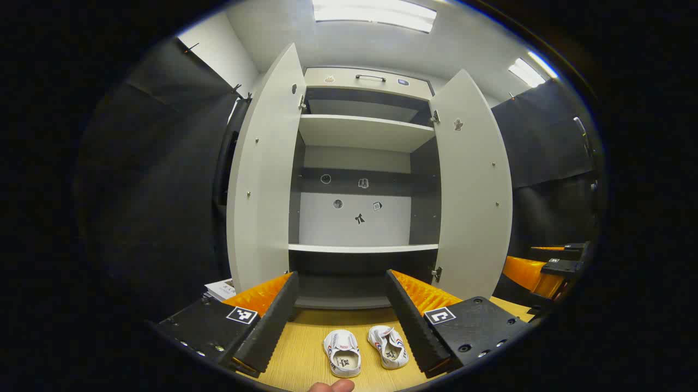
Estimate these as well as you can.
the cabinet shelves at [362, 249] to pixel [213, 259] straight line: 824 millimeters
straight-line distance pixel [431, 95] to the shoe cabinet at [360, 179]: 505 millimeters
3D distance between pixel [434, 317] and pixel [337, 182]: 683 millimeters
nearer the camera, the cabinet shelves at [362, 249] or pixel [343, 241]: the cabinet shelves at [362, 249]
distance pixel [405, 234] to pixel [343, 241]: 273 millimeters
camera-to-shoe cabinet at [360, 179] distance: 726 millimeters
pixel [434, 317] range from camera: 61 millimeters
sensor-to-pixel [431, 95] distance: 505 millimeters
